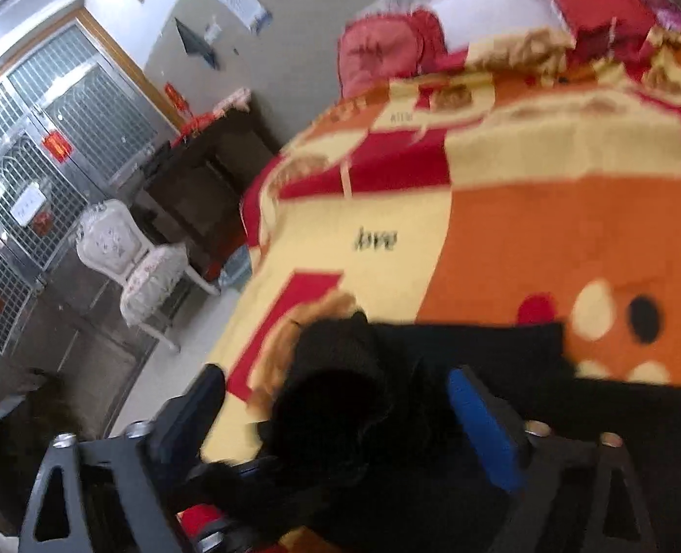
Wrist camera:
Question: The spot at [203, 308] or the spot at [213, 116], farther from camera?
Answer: The spot at [203, 308].

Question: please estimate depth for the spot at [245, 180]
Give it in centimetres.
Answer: Its depth is about 233 centimeters.

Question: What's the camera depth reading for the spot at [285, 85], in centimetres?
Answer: Roughly 143 centimeters from the viewpoint.

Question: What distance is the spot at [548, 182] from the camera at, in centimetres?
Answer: Its depth is about 19 centimeters.

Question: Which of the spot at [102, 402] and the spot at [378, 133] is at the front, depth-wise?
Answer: The spot at [378, 133] is the nearer one.

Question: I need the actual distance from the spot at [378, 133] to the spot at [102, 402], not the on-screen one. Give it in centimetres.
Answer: They're about 260 centimeters apart.

